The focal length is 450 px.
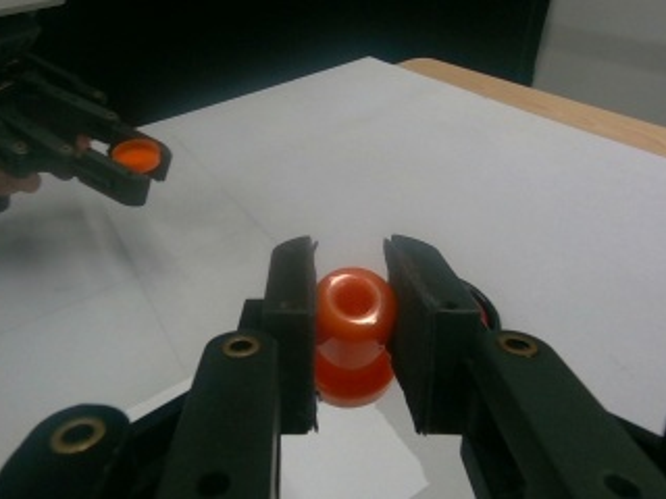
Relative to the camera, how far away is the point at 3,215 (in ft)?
1.187

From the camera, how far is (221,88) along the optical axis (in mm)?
645

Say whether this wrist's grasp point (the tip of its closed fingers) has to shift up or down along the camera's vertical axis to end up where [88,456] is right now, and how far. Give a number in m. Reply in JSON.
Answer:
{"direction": "down", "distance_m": 0.016}

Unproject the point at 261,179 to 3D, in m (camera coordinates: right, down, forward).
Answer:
(-0.062, -0.060, 0.384)

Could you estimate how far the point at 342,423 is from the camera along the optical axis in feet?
0.686

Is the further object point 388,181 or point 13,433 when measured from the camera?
point 388,181

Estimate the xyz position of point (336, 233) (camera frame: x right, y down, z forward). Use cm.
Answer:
(0.2, -1.1, 32.1)

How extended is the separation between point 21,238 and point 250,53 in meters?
0.459

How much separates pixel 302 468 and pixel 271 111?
15.26 inches

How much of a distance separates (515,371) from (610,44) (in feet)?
5.752

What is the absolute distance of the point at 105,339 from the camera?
257 mm

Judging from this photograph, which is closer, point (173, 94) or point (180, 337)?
point (180, 337)

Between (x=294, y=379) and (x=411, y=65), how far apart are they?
628 millimetres

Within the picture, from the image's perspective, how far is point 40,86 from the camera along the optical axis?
25.4 centimetres

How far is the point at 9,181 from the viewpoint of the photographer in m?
0.270

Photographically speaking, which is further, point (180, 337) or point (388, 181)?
point (388, 181)

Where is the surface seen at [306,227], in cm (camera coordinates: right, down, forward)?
(-1.9, -1.6, 32.8)

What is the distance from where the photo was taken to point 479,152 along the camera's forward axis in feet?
1.292

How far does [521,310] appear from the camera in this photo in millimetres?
255

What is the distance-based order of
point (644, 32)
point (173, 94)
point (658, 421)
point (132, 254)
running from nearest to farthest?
point (658, 421) → point (132, 254) → point (173, 94) → point (644, 32)

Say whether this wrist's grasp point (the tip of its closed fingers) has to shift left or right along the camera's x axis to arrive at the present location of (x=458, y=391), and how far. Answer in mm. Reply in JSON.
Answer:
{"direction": "right", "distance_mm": 18}

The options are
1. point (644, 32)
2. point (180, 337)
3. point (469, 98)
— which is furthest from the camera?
point (644, 32)

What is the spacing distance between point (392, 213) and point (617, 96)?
153.5 cm

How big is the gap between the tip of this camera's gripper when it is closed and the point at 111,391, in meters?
0.179

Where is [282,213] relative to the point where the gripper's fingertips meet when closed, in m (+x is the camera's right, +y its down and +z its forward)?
(-0.042, -0.036, 0.232)

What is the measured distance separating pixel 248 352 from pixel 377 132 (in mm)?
395

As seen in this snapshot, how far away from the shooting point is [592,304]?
0.836 ft
